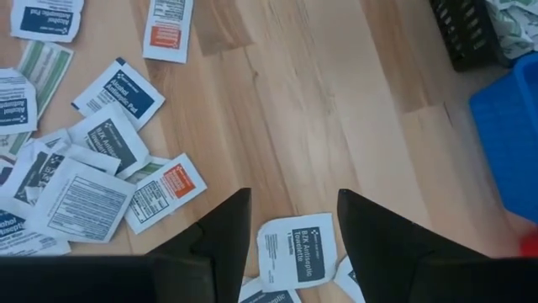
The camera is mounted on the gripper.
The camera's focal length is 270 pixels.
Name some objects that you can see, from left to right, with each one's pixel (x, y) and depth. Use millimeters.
1. white alcohol pad packet: [6, 167], 195 mm
2. white alcohol pad packet: [15, 240], 184 mm
3. white alcohol pad packet: [18, 96], 201 mm
4. green and white packet: [44, 65], 204 mm
5. white alcohol pad packet: [45, 20], 206 mm
6. white alcohol pad packet: [52, 139], 195 mm
7. white alcohol pad packet: [81, 203], 183 mm
8. white alcohol pad packet: [108, 131], 196 mm
9. white alcohol pad packet: [120, 83], 205 mm
10. white alcohol pad packet: [155, 163], 201 mm
11. white alcohol pad packet: [166, 37], 207 mm
12. white alcohol pad packet: [178, 182], 199 mm
13. white alcohol pad packet: [298, 252], 198 mm
14. black plastic basket: [469, 35], 179 mm
15. blue plastic basket: [505, 114], 171 mm

